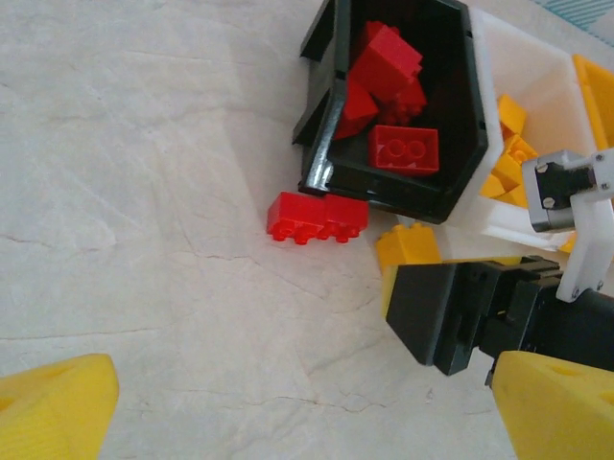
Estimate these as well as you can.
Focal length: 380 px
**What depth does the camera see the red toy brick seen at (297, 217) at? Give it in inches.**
9.5 in

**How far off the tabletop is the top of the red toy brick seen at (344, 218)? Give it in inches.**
1.3 in

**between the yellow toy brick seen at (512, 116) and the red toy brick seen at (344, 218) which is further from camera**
The yellow toy brick

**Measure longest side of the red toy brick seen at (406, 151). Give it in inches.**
2.0 in

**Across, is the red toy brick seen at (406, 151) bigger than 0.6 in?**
Yes

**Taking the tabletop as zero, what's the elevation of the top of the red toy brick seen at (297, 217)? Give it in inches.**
1.2 in

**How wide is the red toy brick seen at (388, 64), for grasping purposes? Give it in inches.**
1.6 in

